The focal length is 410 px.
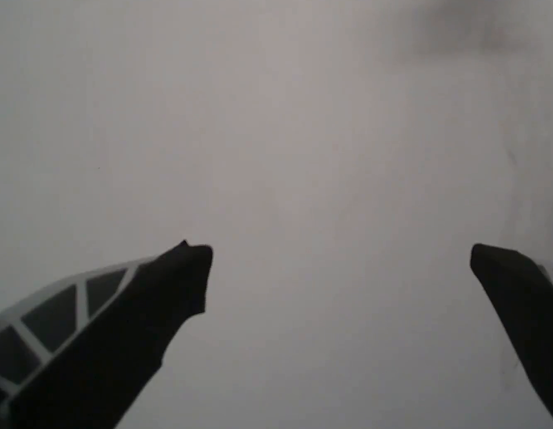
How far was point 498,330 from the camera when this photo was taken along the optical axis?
0.388 metres

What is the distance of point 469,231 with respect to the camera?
1.182ft

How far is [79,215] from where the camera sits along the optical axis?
0.240m

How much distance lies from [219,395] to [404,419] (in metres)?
0.172

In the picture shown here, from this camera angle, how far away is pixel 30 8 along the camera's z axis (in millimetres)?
212

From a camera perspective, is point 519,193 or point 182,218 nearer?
point 182,218

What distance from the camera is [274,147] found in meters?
0.278

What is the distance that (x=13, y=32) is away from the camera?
21.2 centimetres

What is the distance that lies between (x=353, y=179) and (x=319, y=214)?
0.127 ft

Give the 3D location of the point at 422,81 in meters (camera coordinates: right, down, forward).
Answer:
(0.123, -0.112, 0.321)

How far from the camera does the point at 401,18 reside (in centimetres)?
30.5

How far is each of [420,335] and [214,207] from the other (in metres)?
0.212

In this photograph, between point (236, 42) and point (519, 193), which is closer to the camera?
point (236, 42)

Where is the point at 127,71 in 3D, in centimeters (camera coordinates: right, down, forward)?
(-9.0, -8.3, 23.7)

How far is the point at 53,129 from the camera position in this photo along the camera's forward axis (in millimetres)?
228

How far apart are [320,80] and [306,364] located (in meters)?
0.208

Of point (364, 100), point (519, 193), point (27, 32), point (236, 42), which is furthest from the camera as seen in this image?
point (519, 193)

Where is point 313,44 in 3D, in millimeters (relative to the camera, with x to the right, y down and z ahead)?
(24, -122, 279)

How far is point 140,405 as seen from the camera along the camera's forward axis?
26.3 centimetres

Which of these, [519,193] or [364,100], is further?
[519,193]

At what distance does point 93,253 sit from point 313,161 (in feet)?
0.497

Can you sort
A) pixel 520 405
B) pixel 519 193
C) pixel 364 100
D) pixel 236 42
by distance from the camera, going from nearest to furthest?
pixel 236 42
pixel 364 100
pixel 519 193
pixel 520 405

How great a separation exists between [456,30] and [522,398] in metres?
0.403
